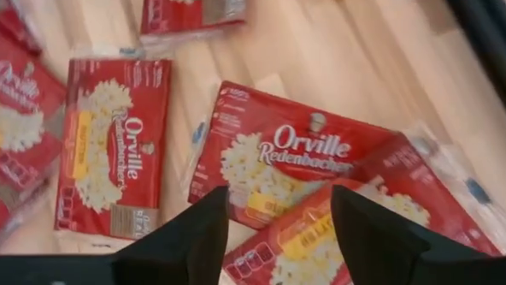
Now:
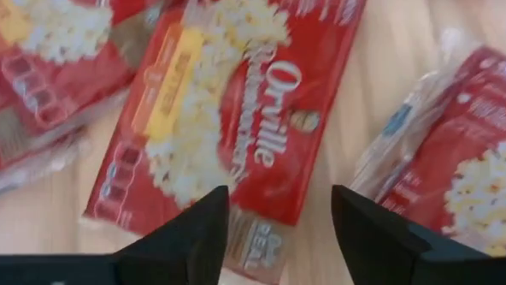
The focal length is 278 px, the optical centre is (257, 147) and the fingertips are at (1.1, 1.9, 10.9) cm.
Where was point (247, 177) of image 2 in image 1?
[126, 187]
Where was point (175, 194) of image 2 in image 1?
[93, 206]
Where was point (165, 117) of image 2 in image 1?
[81, 165]
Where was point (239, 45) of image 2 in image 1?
[109, 114]
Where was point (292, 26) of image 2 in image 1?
[133, 95]
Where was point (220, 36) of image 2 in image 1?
[99, 112]
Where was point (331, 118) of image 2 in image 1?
[168, 140]
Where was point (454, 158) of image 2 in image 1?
[217, 150]
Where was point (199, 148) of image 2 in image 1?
[100, 178]
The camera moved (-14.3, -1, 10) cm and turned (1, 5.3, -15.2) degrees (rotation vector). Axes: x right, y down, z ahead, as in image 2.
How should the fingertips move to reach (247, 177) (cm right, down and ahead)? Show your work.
Match in image 1: (126, 187)
Lens distortion: small
With the camera's turn undone = (126, 187) rotated by (-1, -5.3, 15.2) degrees = (86, 153)
Shift in x = 86 - 247 = -161 px
Pixels from centre = 86 - 257 = -171 px
Depth = (focal length * move right - pixels from centre * move ahead) / shift = (278 * (-14.3) - (-171) * 10) / (-161) = (-3975.4 - (-1710)) / (-161) = -2265.4 / (-161) = 14.1 cm
Right of the camera = (x - centre x) * depth / focal length = (247 - 257) * 14.1 / 278 = -0.5 cm
Down from the camera = (y - centre y) * depth / focal length = (177 - 147) * 14.1 / 278 = 1.5 cm
Offset = (right, down, depth) - fingertips = (-0.5, 1.5, 14.1) - (1.1, 1.9, 10.9) = (-1.6, -0.4, 3.2) cm
Would closing now pinch that exact spot? no
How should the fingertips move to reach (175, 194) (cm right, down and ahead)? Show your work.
Match in image 1: (93, 206)
Lens distortion: small
With the camera's turn undone = (93, 206) rotated by (-1, -5.3, 15.2) degrees = (45, 163)
Shift in x = 45 - 175 = -130 px
Pixels from centre = 45 - 257 = -212 px
Depth = (focal length * move right - pixels from centre * move ahead) / shift = (278 * (-14.3) - (-212) * 10) / (-130) = (-3975.4 - (-2120)) / (-130) = -1855.4 / (-130) = 14.3 cm
Right of the camera = (x - centre x) * depth / focal length = (175 - 257) * 14.3 / 278 = -4.2 cm
Down from the camera = (y - centre y) * depth / focal length = (194 - 147) * 14.3 / 278 = 2.4 cm
Offset = (right, down, depth) - fingertips = (-4.2, 2.4, 14.3) - (1.1, 1.9, 10.9) = (-5.3, 0.5, 3.4) cm
Would closing now pinch that exact spot? no
